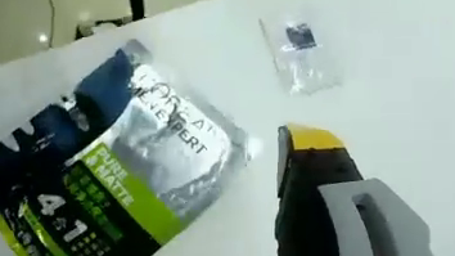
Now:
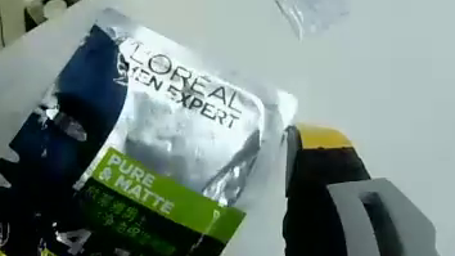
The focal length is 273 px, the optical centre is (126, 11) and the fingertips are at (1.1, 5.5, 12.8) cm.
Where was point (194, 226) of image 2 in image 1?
[142, 223]
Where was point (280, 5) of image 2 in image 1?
[277, 65]
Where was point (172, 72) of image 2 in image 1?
[168, 99]
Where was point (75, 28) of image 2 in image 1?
[103, 49]
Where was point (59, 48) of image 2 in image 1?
[86, 61]
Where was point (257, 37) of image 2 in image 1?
[246, 87]
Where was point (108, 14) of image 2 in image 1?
[132, 44]
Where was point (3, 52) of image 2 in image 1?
[39, 54]
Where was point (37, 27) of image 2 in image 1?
[75, 42]
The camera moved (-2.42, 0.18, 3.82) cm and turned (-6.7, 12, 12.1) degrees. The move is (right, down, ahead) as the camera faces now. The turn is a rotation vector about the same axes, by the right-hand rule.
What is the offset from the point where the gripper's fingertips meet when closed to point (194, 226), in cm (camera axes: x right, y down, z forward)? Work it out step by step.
In image 1: (142, 223)
Lens distortion: large, but it has little effect on this depth
With the camera's turn undone = (142, 223) rotated by (6.7, -12, -12.1) degrees = (123, 173)
Disparity in x = 123 - 194 = -71 px
Pixels from centre = 123 - 126 = -3 px
Depth = (focal length * move right - pixels from centre * move ahead) / disparity = (273 * (-2.42) - (-3) * 3.82) / (-71) = (-660.66 - (-11.46)) / (-71) = -649.2 / (-71) = 9.1 cm
Right of the camera ~ 3.1 cm
Down from the camera ~ 9.6 cm
From the fingertips = (right, down, depth) - fingertips = (3.1, 9.6, 9.1) - (1.1, 5.5, 12.8) = (2.0, 4.1, -3.7) cm
Would the fingertips close on that exact spot? no
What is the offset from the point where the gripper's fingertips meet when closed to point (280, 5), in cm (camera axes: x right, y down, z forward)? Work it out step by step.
In image 1: (277, 65)
Lens distortion: large, but it has little effect on this depth
With the camera's turn undone = (277, 65) rotated by (6.7, -12, -12.1) degrees = (212, 5)
Disparity in x = 212 - 280 = -68 px
Pixels from centre = 212 - 126 = 86 px
Depth = (focal length * move right - pixels from centre * move ahead) / disparity = (273 * (-2.42) - 86 * 3.82) / (-68) = (-660.66 - 328.52) / (-68) = -989.18 / (-68) = 14.5 cm
Right of the camera ~ 9.3 cm
Down from the camera ~ -0.4 cm
From the fingertips = (right, down, depth) - fingertips = (9.3, -0.4, 14.5) - (1.1, 5.5, 12.8) = (8.2, -5.9, 1.7) cm
Would the fingertips close on that exact spot? no
